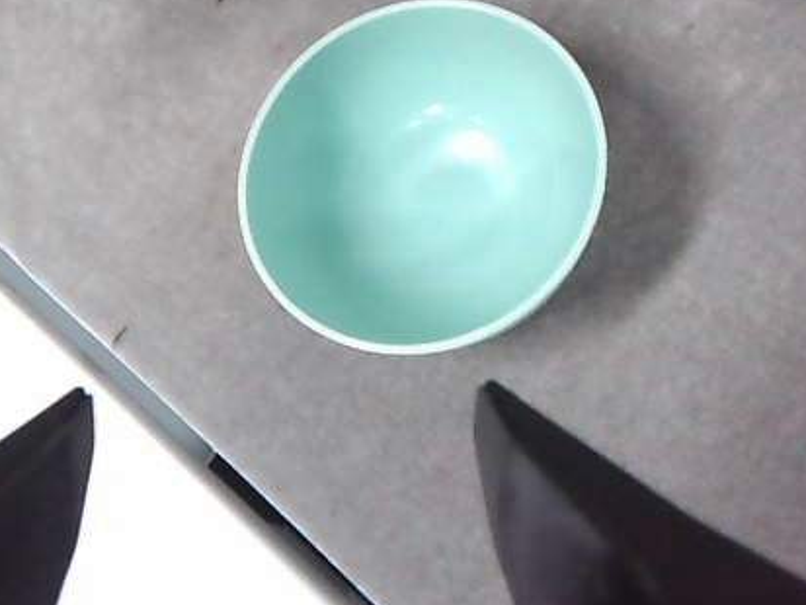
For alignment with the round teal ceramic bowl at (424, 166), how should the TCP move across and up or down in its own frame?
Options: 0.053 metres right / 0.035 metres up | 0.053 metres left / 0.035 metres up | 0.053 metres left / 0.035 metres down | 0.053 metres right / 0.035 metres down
0.053 metres right / 0.035 metres down
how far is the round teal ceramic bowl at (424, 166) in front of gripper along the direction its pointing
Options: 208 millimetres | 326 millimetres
208 millimetres
